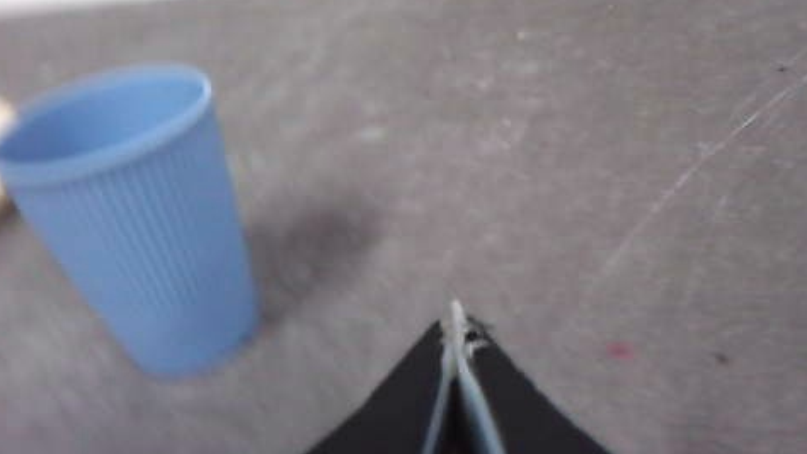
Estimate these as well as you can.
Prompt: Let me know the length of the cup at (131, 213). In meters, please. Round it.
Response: The real-world length of the cup at (131, 213) comes to approximately 0.13m.

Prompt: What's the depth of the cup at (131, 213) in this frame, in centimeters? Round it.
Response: The estimated depth of the cup at (131, 213) from the camera is 27cm.

